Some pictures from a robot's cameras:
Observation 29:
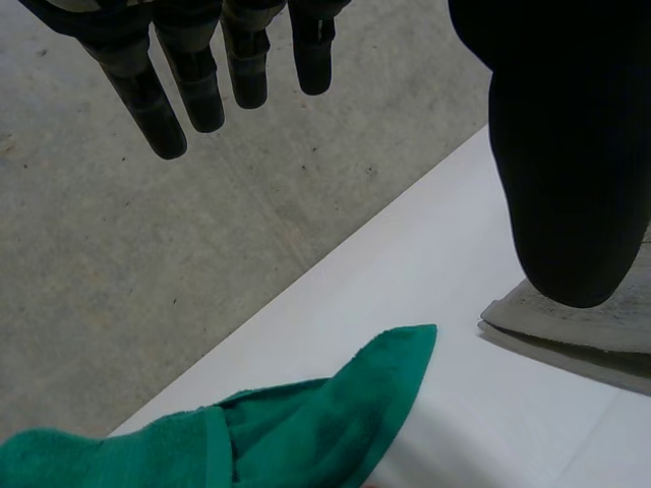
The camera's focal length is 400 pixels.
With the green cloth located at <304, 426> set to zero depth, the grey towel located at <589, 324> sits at -4.3 cm.
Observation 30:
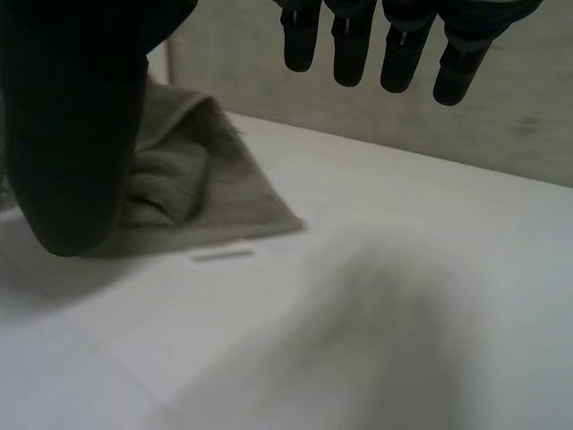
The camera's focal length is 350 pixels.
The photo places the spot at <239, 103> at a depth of 78.8 cm.
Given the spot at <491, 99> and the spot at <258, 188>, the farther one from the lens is the spot at <491, 99>.
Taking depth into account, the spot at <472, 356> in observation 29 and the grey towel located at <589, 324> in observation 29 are 7.8 cm apart.
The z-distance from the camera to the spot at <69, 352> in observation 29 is 57.4 cm.
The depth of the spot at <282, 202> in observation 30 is 35.9 cm.
